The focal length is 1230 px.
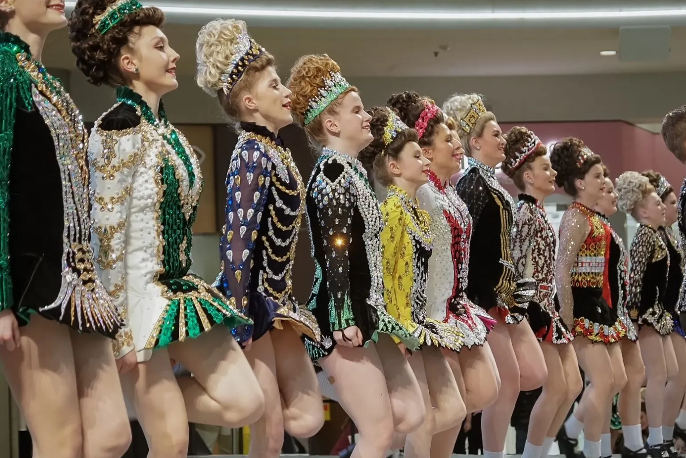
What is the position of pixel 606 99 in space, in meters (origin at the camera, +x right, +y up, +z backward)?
(2.90, 1.42, -13.46)

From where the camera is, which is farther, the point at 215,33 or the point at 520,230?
the point at 520,230

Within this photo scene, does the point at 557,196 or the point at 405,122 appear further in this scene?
the point at 557,196

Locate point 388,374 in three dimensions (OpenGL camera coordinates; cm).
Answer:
(15, -49, -412)

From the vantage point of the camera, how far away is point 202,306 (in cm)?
318

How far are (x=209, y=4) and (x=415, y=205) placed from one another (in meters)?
6.77

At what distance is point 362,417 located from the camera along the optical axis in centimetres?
389

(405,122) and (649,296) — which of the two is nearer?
(405,122)

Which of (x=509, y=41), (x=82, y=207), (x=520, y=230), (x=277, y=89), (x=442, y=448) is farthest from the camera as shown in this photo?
(x=509, y=41)

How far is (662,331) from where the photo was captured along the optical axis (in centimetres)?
745

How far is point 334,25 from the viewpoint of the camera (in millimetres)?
11255

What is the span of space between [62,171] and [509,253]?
3151 millimetres

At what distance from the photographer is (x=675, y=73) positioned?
1342cm

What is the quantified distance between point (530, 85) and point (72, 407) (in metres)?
11.2

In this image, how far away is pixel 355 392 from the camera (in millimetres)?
3899

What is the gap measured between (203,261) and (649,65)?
208 inches

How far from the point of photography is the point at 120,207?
10.6 ft

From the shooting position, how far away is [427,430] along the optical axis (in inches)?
170

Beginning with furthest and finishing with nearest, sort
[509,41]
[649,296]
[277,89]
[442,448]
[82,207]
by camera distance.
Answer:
[509,41] > [649,296] > [442,448] > [277,89] > [82,207]

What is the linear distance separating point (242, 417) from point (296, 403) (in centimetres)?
53

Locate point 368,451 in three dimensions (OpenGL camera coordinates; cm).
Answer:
(8, -71, -390)

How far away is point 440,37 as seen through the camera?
11.7 m

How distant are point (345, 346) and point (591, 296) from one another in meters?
3.06
